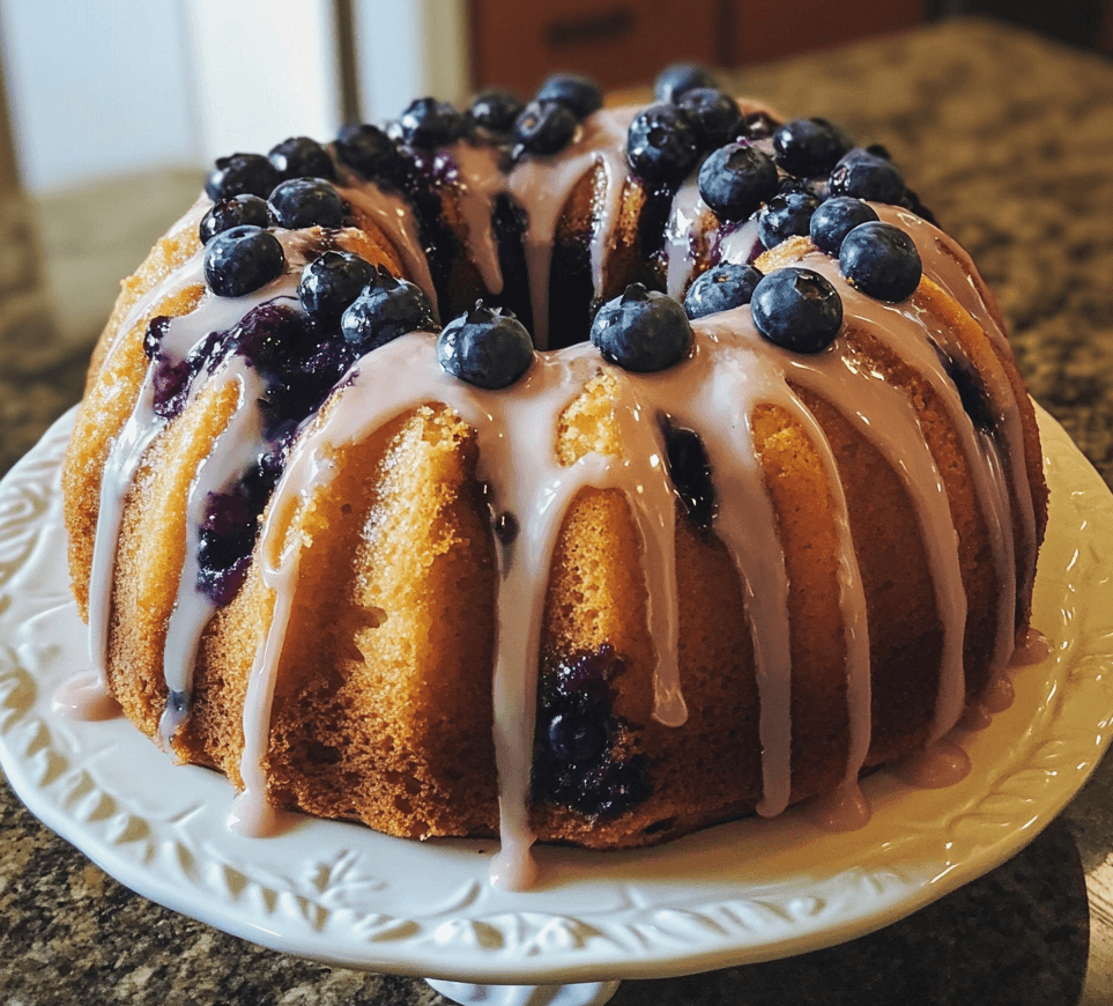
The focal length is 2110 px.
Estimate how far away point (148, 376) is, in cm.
49.5
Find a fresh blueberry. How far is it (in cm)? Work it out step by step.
Location: (642, 331)
Opposite edges: (592, 324), (691, 337)
Apparent span = √((691 - 592)² + (337 - 324)²) = 100 px
Actual span ≈ 2.2 cm
Distance = focal length × actual span / apparent span = 2110 × 2.2 / 100 = 46.4 cm
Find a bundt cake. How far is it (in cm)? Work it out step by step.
Location: (556, 471)
Opposite edges: (71, 498), (1034, 443)
Apparent span = √((1034 - 71)² + (498 - 443)²) = 965 px
Actual span ≈ 21.6 cm
Distance = focal length × actual span / apparent span = 2110 × 21.6 / 965 = 47.2 cm
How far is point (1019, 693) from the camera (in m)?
0.50
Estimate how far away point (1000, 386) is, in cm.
49.5
